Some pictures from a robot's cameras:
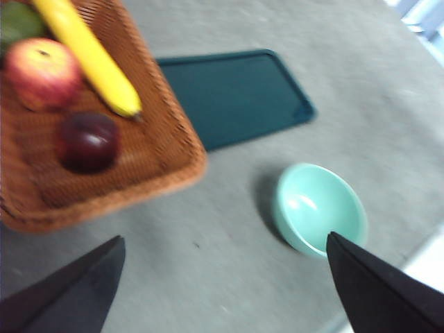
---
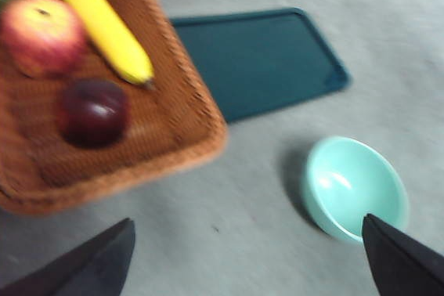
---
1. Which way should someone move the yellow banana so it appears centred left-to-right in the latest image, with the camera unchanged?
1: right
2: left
1
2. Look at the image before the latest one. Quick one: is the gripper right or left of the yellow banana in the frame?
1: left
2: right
2
